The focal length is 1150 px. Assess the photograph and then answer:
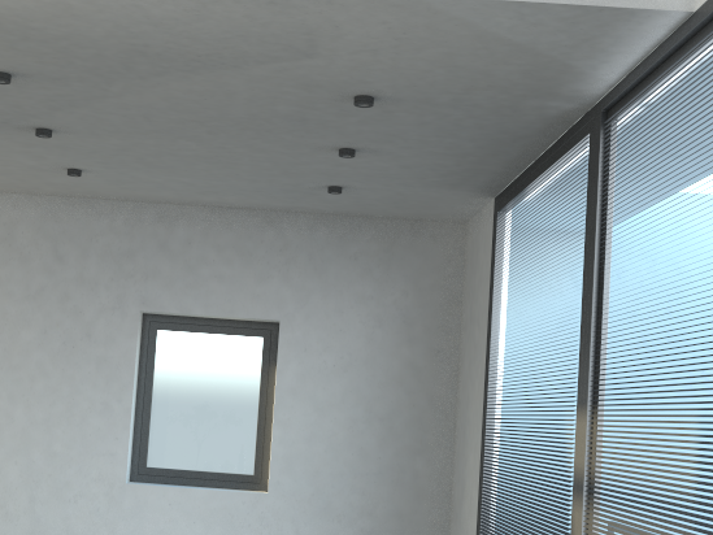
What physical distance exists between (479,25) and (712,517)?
1.68 metres

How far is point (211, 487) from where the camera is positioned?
289 inches

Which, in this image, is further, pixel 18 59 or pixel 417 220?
pixel 417 220

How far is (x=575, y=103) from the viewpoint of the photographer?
15.3ft

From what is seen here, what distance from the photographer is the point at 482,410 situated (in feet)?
21.2

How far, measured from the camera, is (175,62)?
4.37 meters

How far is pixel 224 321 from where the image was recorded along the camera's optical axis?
7493 mm

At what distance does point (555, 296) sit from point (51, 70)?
7.67 ft

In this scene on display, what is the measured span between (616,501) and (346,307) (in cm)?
354

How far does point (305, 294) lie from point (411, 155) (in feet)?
6.27

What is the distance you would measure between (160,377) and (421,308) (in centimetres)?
175

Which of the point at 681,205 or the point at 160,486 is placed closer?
the point at 681,205

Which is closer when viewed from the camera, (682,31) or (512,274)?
(682,31)

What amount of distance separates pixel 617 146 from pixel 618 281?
50 cm

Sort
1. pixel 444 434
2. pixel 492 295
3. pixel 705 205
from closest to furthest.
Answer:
pixel 705 205 < pixel 492 295 < pixel 444 434

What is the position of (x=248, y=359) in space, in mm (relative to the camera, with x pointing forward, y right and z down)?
(7490, -704, 599)

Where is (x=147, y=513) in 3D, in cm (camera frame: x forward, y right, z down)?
(710, -131, 155)

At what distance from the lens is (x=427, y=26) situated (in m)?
3.86

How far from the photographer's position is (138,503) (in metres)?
7.11

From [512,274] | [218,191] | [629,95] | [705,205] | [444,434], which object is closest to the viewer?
[705,205]

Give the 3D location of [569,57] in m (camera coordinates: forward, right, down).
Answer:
(4.12, 0.73, -0.72)

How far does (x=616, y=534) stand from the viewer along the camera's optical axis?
13.1ft

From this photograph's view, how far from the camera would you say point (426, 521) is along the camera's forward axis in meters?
7.24
